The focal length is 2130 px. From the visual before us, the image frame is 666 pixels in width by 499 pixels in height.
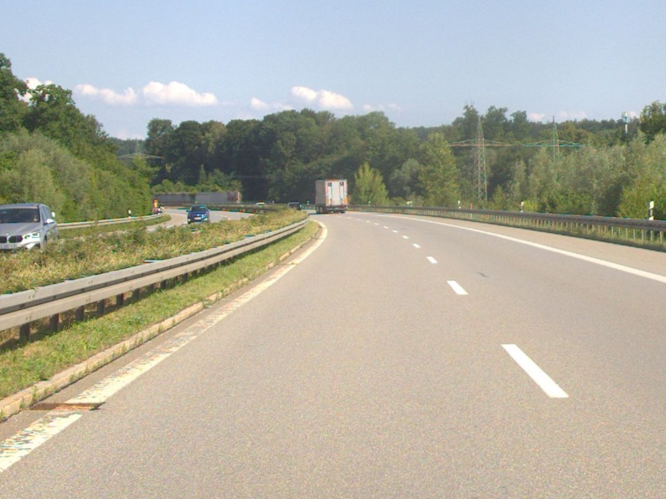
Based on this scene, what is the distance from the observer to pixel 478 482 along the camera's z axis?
11.6m

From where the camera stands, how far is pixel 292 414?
1536 cm

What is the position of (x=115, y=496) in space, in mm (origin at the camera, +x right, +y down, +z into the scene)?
(-1134, 1280, 11177)

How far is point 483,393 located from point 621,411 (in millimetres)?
1836

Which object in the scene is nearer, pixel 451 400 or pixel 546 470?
pixel 546 470

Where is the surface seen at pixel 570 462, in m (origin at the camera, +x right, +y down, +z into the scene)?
(1.38, 1.24, 12.37)

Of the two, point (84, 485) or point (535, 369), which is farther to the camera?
point (535, 369)

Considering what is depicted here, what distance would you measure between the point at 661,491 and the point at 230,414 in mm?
4977

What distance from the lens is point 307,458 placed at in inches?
501

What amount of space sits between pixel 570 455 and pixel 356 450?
52.0 inches

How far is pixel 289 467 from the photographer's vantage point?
1236 centimetres

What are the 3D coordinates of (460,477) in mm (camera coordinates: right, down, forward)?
(705, 1251, 11739)

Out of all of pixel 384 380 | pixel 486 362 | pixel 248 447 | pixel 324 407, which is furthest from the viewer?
pixel 486 362

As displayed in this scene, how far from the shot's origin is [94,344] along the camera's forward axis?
69.3ft

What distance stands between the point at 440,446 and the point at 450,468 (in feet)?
3.78

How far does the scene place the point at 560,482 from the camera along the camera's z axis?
455 inches

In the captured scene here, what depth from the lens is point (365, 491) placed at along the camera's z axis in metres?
11.2

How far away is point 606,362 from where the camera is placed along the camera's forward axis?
19.4m

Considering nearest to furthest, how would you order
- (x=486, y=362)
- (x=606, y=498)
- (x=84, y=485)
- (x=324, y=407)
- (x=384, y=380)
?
1. (x=606, y=498)
2. (x=84, y=485)
3. (x=324, y=407)
4. (x=384, y=380)
5. (x=486, y=362)

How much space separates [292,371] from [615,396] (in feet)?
12.1

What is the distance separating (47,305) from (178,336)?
16.3 ft

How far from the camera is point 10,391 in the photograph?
16007mm

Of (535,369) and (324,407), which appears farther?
(535,369)
